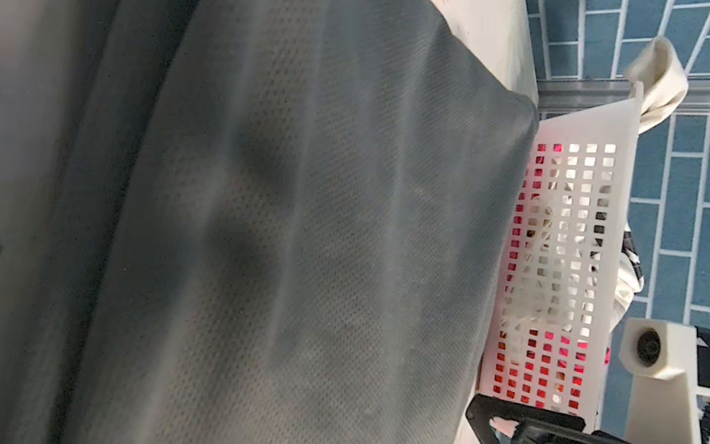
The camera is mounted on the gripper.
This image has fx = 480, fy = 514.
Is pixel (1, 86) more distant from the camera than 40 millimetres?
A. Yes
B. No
A
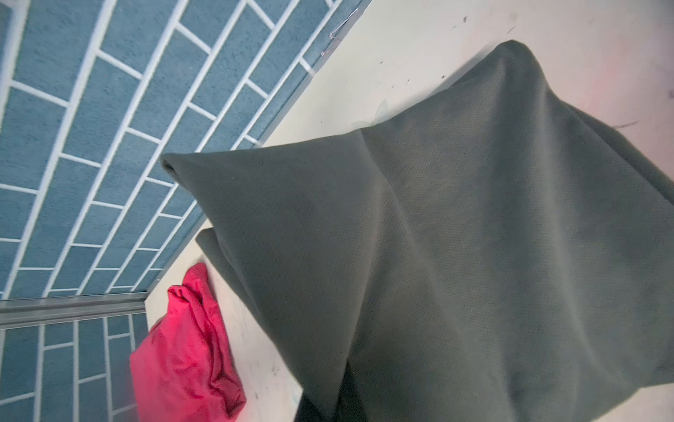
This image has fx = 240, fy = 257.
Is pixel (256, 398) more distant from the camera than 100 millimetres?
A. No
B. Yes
B
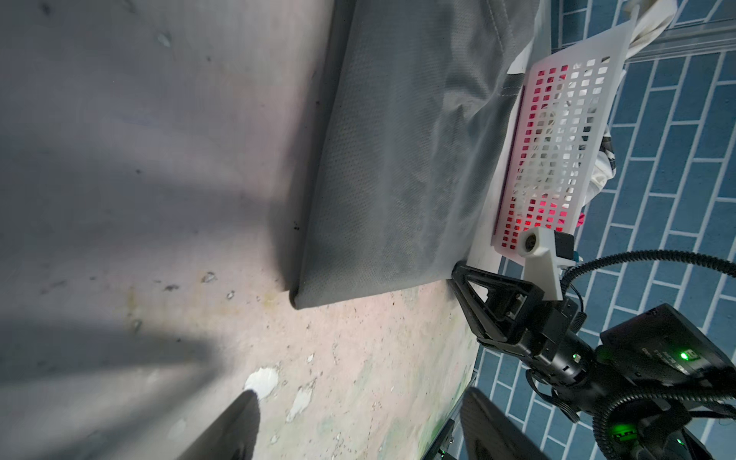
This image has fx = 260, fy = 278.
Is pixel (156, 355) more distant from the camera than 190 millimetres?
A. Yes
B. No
B
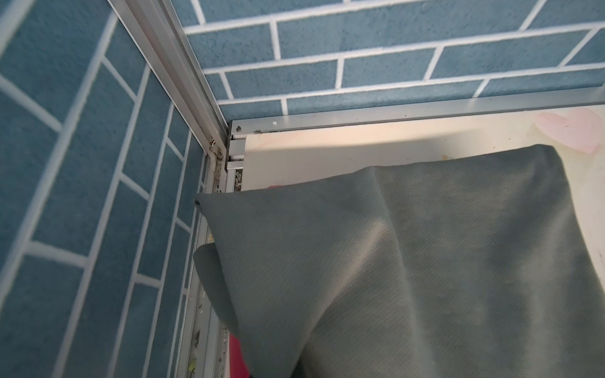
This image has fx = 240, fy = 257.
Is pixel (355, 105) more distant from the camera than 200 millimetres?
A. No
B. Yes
B
